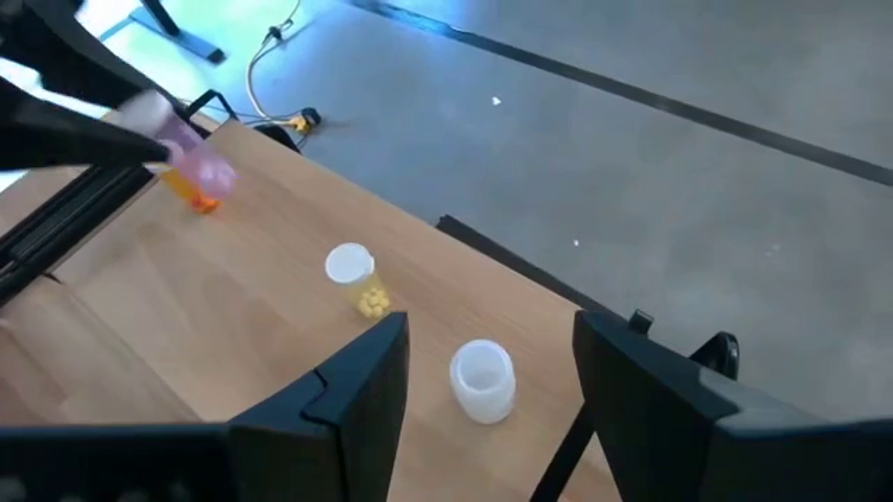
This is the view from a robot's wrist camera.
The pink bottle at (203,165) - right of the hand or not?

nope

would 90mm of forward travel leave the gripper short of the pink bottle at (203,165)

yep

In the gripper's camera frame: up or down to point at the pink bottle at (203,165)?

up

